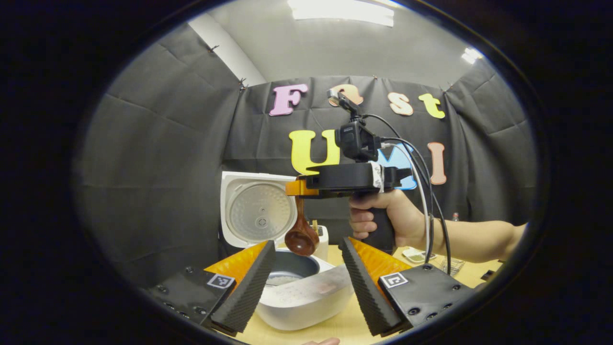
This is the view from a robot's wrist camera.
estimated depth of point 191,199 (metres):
0.72
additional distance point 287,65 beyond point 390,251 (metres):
1.77
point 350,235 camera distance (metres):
0.87
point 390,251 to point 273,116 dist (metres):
1.14
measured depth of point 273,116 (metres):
1.05
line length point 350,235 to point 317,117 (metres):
0.93
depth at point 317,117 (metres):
1.00
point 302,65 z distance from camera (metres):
1.94
